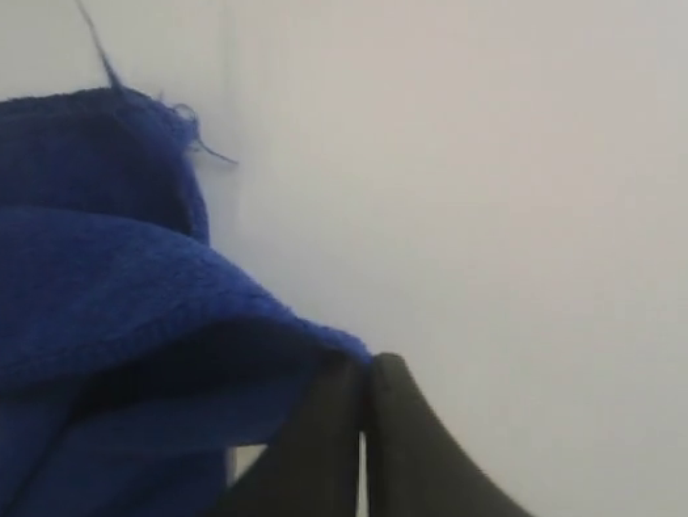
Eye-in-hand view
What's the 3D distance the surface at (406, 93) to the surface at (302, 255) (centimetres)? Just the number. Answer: 5.1
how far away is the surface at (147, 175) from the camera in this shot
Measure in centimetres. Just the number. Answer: 18.7
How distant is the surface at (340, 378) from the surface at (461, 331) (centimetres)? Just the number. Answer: 6.2
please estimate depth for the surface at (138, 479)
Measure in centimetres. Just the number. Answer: 17.2
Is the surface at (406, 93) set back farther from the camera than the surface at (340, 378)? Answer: Yes.
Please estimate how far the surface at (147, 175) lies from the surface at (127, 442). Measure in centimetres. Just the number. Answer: 7.3
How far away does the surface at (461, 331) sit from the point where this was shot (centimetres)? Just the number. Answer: 15.8
